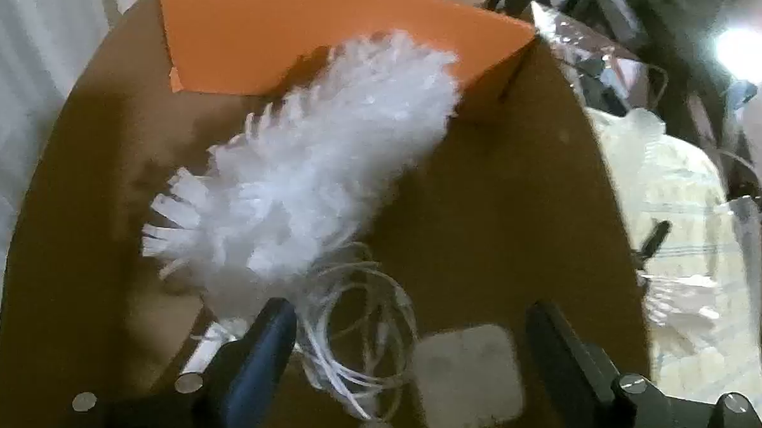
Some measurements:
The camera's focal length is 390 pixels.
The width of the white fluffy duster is 0.070 m.
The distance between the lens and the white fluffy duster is 0.154 m.
